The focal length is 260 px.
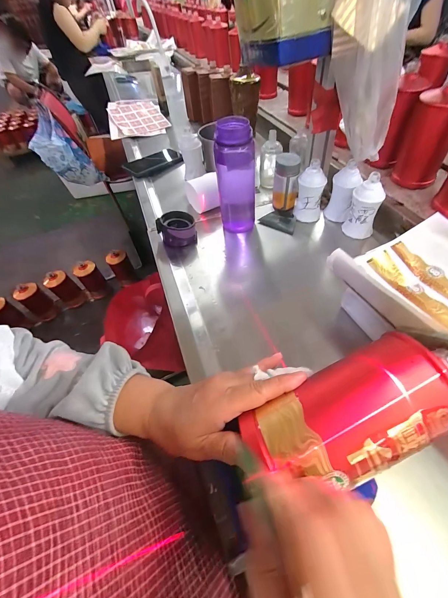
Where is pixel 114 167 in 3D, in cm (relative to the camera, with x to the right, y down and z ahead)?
(-59.6, -74.5, 147.1)

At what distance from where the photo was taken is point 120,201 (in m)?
1.950

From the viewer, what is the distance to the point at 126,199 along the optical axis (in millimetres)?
1936

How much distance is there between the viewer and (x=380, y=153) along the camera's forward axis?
596 mm

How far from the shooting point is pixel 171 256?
1.715 feet

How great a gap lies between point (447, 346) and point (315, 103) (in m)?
0.479

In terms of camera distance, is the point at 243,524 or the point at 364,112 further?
the point at 364,112

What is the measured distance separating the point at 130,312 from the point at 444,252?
0.862 metres

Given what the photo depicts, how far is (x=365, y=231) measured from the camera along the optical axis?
48.3 centimetres

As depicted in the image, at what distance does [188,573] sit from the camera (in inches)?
8.93

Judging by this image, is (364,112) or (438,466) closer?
(438,466)

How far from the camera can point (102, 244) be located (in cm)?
148.4

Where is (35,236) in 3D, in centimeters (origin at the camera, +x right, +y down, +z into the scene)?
(-115.4, -39.9, 170.5)

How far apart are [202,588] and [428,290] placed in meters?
0.414

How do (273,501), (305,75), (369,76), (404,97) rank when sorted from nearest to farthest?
(273,501), (369,76), (404,97), (305,75)

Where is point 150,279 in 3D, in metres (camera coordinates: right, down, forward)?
(-0.235, -0.073, 0.882)

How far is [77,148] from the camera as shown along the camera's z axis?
115.5cm

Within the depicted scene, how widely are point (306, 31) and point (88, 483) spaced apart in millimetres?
545

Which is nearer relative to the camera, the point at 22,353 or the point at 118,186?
the point at 22,353

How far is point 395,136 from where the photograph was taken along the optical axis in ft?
1.827

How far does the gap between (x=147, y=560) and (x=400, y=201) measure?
66.0 centimetres

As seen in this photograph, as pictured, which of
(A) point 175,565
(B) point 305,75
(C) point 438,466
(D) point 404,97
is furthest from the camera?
(B) point 305,75

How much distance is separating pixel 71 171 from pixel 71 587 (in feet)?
4.422
